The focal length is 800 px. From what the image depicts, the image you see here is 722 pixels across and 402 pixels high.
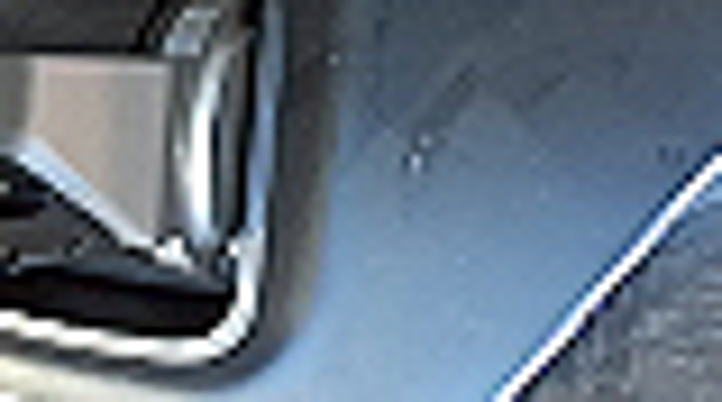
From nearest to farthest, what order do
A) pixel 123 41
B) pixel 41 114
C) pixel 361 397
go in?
pixel 41 114 < pixel 123 41 < pixel 361 397

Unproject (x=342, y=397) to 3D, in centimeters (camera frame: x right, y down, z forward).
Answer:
(-1.0, 9.4, 39.8)

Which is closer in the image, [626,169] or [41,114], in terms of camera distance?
[41,114]

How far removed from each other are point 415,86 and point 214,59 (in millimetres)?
105

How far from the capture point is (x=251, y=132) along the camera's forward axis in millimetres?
358

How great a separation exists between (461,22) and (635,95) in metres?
0.083

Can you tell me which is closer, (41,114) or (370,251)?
(41,114)

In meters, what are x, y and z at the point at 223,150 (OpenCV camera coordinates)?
(-0.058, -0.021, 0.333)

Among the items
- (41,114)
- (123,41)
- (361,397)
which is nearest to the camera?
(41,114)

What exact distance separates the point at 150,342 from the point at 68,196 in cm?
14.1

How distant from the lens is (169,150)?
306 mm

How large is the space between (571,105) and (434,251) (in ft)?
0.300

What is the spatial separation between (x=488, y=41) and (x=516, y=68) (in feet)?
0.058

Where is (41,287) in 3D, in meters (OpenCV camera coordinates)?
(-0.176, 0.048, 0.427)

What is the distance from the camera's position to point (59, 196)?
264mm

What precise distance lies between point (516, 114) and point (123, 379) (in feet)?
0.778

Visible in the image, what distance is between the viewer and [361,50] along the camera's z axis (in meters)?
0.383

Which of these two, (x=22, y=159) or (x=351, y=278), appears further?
(x=351, y=278)

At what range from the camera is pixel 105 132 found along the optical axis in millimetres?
267

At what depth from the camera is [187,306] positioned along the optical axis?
1.373ft

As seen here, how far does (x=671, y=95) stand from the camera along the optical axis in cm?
36.7

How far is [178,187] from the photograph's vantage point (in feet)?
1.032

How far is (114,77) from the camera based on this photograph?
0.875ft
